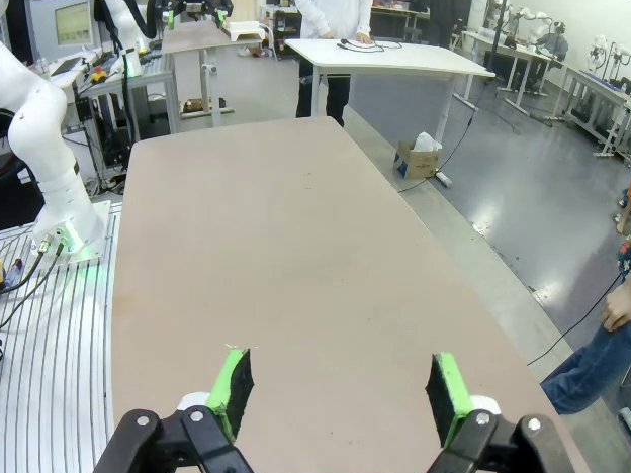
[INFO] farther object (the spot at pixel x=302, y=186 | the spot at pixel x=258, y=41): the spot at pixel x=258, y=41
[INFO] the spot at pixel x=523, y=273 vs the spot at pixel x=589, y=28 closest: the spot at pixel x=523, y=273
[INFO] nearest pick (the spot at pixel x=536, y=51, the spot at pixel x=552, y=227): the spot at pixel x=552, y=227
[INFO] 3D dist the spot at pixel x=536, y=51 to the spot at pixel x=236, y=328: 17 ft
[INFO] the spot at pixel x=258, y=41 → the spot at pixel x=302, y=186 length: 6 ft
